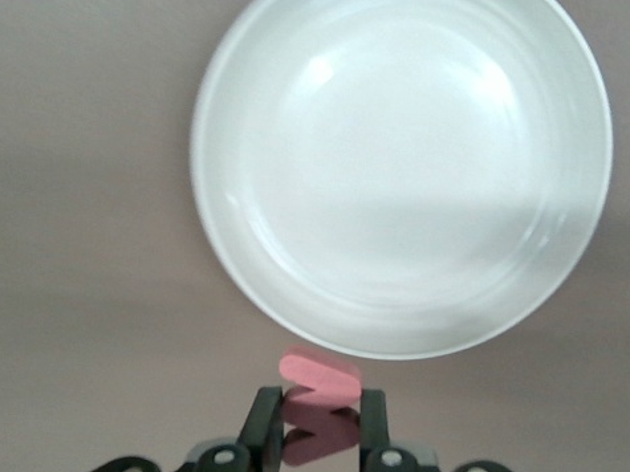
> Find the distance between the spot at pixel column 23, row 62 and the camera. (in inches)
10.3 inches.
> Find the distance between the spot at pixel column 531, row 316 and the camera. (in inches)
11.1 inches.
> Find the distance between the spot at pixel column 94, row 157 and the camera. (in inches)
10.7 inches.
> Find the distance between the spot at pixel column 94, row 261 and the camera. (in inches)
11.3 inches.
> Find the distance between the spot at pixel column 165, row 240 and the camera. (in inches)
11.1 inches.
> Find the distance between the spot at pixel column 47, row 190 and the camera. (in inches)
11.0 inches.
